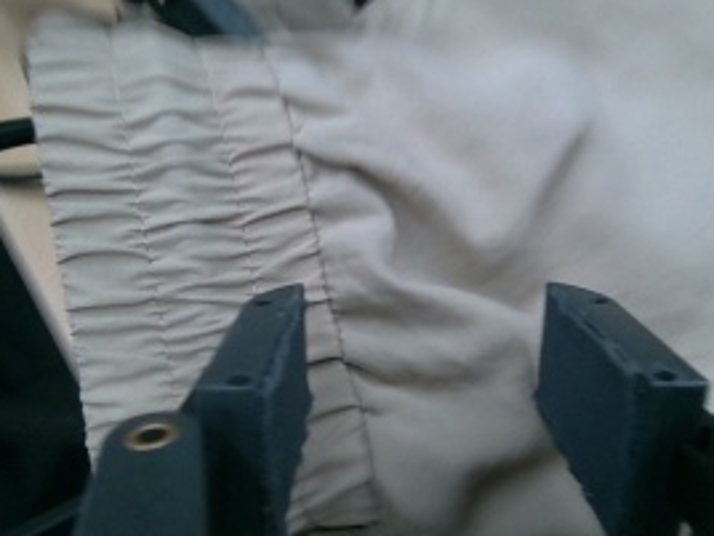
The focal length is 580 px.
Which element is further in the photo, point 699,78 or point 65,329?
point 699,78

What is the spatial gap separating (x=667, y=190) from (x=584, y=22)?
91mm

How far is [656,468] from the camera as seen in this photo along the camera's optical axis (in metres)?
0.071

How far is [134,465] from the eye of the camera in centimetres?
6.2

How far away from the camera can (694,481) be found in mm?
67

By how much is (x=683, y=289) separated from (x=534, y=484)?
0.338 ft

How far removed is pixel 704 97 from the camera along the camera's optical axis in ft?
0.763

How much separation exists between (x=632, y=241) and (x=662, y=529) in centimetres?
13.3

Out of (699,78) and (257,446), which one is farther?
(699,78)

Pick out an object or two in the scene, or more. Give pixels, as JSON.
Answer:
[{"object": "gathered waistband", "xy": [161, 222]}]

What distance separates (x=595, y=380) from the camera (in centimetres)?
8.1

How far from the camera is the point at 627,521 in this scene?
7.3 centimetres

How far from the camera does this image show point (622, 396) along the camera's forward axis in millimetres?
73

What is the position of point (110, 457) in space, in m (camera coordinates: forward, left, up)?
(0.063, 0.027, -0.021)

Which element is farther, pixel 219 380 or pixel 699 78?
pixel 699 78

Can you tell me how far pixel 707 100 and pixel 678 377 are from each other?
0.685 ft

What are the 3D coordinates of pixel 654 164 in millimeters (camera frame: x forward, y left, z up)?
(209, -109, 38)

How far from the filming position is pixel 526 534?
0.375 feet
